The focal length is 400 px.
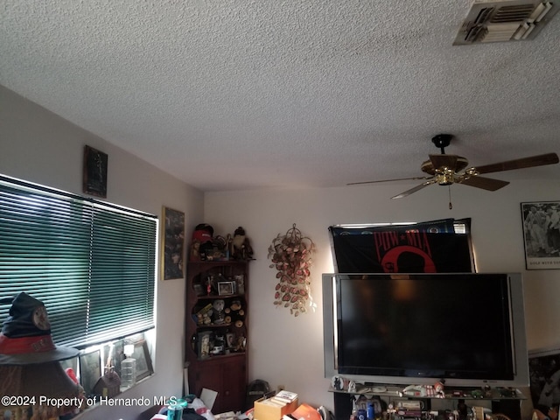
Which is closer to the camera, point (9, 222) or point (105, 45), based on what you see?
point (105, 45)

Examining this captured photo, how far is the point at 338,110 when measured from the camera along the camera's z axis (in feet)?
6.64

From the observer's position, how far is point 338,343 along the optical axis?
3.36 meters

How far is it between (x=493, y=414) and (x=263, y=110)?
2.91 meters

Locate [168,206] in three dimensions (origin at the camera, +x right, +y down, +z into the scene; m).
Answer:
(-0.94, -0.03, 3.38)

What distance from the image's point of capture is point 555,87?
5.82 ft

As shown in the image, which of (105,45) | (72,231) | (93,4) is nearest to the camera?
(93,4)

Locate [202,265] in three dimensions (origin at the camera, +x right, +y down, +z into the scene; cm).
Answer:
(-73, 52, 377)

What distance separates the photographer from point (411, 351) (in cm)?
324

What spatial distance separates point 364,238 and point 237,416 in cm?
194

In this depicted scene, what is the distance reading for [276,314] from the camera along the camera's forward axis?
3.97 metres

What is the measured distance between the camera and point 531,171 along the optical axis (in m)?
3.29

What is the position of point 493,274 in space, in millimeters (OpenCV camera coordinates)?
(1717, 516, 3217)

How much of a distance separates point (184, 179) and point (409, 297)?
7.20ft

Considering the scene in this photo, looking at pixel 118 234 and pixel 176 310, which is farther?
pixel 176 310

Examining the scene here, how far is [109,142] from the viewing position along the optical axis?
2.54 meters

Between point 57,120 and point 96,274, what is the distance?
925 mm

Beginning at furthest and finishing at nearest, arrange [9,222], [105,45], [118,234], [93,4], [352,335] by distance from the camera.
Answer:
1. [352,335]
2. [118,234]
3. [9,222]
4. [105,45]
5. [93,4]

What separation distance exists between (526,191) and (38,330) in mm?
3912

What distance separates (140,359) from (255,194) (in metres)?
1.91

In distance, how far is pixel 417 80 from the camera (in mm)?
1716

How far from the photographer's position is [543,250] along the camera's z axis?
3.61 meters
